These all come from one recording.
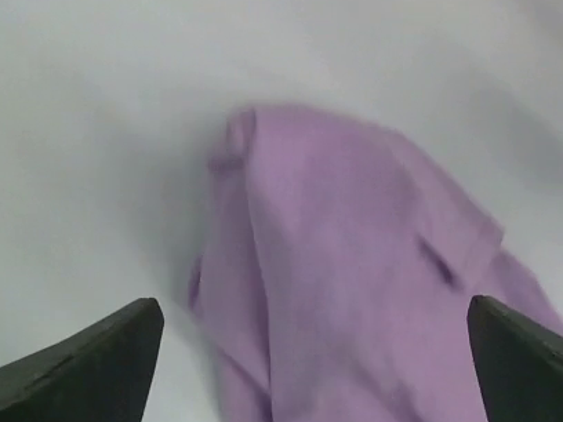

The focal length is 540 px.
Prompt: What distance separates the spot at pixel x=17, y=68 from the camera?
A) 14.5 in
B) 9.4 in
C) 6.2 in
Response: A

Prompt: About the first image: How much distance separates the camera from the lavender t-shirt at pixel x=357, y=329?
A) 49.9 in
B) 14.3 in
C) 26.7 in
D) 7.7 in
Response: B

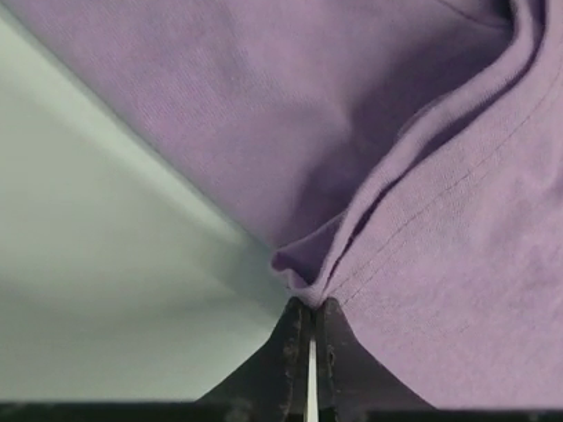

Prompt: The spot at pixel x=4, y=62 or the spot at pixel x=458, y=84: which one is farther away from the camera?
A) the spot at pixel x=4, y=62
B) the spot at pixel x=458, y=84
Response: B

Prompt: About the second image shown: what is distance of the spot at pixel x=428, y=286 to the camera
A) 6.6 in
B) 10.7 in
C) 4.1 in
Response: A

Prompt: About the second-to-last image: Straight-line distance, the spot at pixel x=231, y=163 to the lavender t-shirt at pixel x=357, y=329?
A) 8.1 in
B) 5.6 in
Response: B

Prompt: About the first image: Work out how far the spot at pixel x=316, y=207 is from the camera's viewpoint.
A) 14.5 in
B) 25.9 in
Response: A

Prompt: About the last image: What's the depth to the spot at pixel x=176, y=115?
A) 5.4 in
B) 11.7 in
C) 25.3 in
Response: A

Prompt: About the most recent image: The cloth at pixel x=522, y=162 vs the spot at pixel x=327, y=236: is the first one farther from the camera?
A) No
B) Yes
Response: B

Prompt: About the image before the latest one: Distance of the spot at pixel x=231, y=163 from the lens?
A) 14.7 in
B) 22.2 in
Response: A

